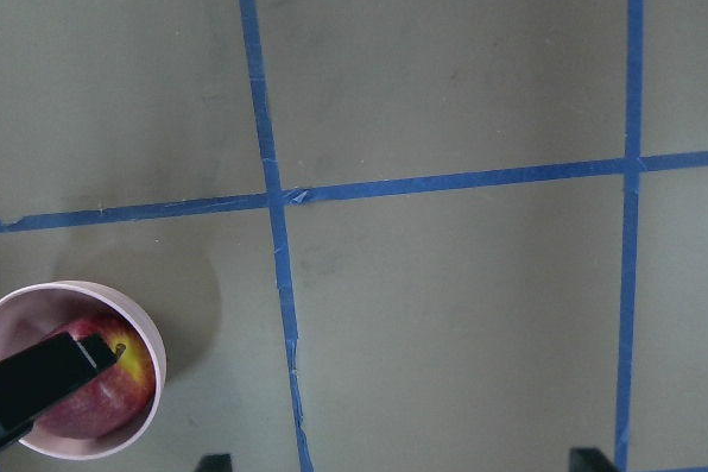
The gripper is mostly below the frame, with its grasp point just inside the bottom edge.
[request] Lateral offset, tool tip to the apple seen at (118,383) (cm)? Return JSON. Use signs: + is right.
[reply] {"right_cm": -15.7}
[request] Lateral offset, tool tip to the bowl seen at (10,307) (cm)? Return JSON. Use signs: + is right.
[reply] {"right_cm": -23.1}
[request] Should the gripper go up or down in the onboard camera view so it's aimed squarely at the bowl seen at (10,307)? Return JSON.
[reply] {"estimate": "up"}
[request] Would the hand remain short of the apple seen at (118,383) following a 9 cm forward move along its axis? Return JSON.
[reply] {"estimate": true}
